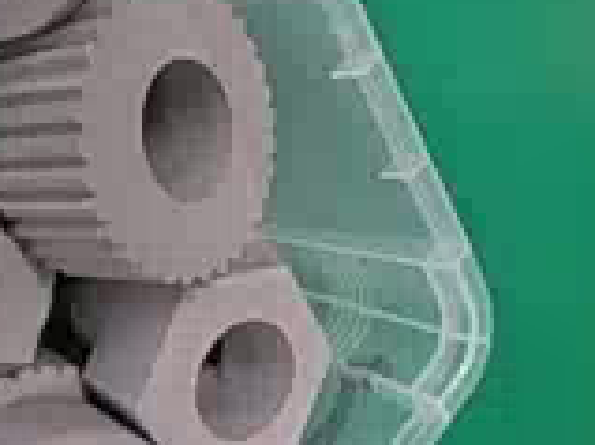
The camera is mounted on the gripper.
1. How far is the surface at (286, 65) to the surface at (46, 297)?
About 128 millimeters apart.
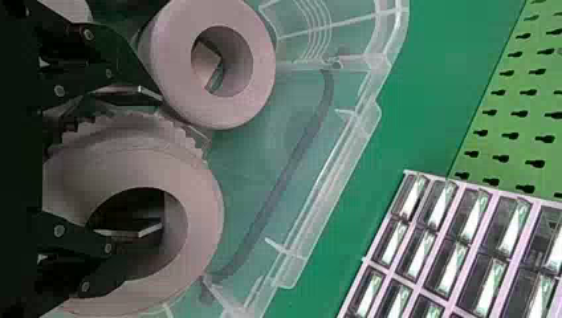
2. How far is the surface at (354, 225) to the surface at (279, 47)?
About 283 millimeters apart.
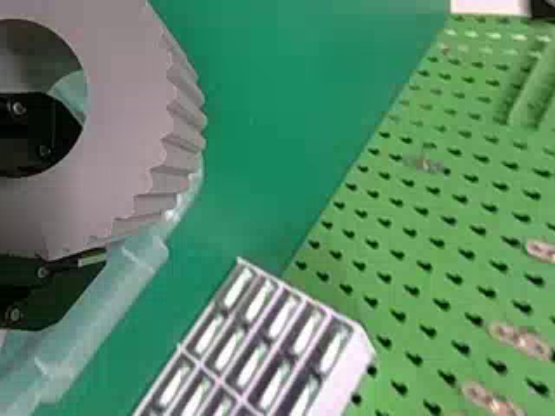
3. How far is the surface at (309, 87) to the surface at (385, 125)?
About 314 millimeters apart.
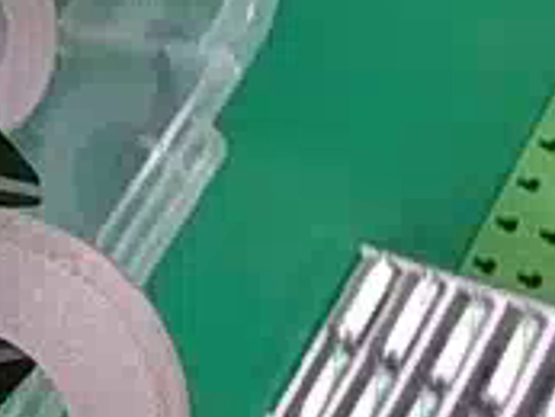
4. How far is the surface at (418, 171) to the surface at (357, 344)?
About 174 millimeters apart.
